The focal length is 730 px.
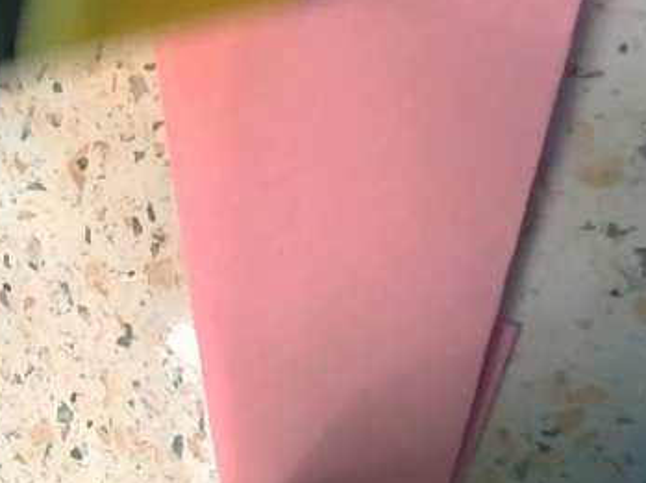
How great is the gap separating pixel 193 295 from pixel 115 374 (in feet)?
0.061

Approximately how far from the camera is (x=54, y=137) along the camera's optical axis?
0.105m

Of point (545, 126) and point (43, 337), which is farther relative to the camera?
point (43, 337)

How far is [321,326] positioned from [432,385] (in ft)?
0.049

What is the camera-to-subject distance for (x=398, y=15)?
83mm

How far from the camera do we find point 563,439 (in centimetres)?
7.9

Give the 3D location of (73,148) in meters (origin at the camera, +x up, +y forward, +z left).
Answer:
(0.013, 0.104, 0.036)

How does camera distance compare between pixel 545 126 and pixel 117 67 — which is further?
pixel 117 67

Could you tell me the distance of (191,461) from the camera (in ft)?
0.322

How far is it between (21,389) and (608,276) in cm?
8.6

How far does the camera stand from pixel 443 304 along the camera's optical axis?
82mm

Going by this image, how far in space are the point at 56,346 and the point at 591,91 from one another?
8.1 cm

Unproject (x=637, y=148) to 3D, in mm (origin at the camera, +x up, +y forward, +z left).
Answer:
(9, 75, -31)

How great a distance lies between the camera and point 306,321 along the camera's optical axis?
0.291ft

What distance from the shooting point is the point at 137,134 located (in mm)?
100

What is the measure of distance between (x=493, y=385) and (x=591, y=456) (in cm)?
1.2

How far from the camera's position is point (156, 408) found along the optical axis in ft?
0.328

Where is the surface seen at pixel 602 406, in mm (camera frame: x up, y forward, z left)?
(-17, 77, -29)

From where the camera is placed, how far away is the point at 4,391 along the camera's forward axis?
0.112 m
